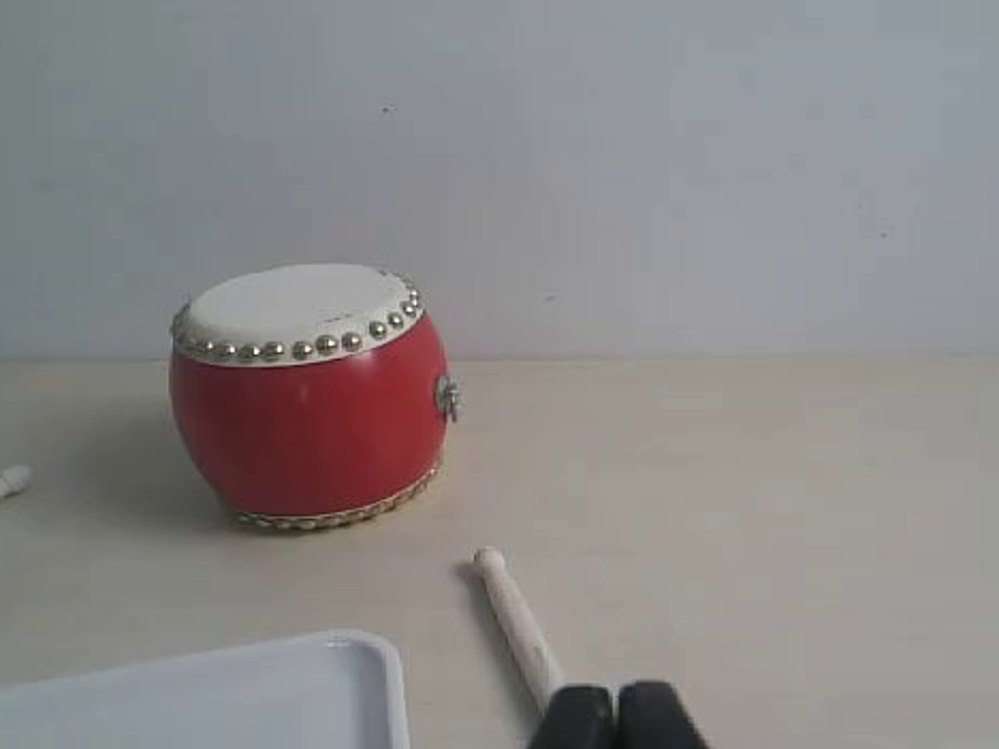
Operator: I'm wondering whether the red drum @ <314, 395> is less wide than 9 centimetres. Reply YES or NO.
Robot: NO
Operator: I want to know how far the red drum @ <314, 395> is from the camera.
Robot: 19.6 inches
